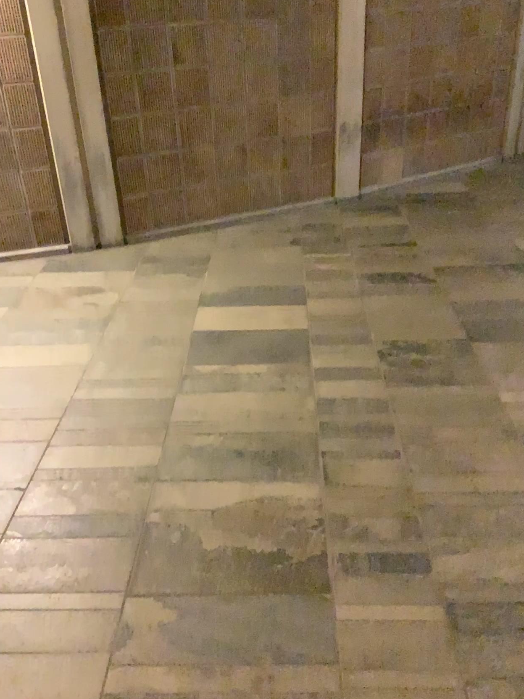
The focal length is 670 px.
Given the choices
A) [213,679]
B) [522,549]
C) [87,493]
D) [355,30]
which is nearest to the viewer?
[213,679]

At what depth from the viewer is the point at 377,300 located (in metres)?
3.62

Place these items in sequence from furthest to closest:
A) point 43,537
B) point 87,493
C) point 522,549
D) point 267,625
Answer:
point 87,493 > point 43,537 > point 522,549 > point 267,625

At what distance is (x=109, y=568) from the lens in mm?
2037

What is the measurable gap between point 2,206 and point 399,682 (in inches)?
145

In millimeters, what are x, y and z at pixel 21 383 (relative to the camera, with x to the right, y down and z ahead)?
(-1092, 152, 3031)

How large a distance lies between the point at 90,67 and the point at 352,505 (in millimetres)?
3153

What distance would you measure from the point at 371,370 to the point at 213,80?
8.16ft

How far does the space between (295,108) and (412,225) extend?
118cm

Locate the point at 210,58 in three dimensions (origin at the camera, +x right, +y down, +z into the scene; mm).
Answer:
(-335, -1899, 4342)

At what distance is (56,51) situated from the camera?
392 cm

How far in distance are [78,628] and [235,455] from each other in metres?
0.86

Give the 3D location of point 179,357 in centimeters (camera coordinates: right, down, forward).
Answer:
(-39, 4, 317)

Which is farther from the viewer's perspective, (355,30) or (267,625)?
(355,30)

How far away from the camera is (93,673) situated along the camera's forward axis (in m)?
1.73

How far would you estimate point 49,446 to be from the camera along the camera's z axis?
2.60 meters

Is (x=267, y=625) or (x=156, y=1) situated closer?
(x=267, y=625)

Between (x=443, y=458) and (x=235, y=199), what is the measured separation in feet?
9.85

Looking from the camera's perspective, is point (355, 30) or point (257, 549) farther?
point (355, 30)

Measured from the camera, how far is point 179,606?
190 centimetres

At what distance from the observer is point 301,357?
3.13 metres

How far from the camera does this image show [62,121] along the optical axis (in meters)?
4.09

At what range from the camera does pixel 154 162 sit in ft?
14.6
